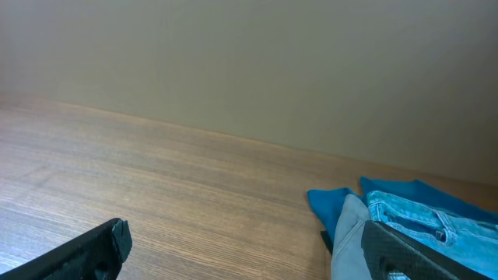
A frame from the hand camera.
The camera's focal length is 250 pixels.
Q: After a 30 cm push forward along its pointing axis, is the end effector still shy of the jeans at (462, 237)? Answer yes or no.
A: no
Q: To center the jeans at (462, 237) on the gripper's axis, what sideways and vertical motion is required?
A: It's 29.5 cm right and 19.4 cm down in the gripper's frame.
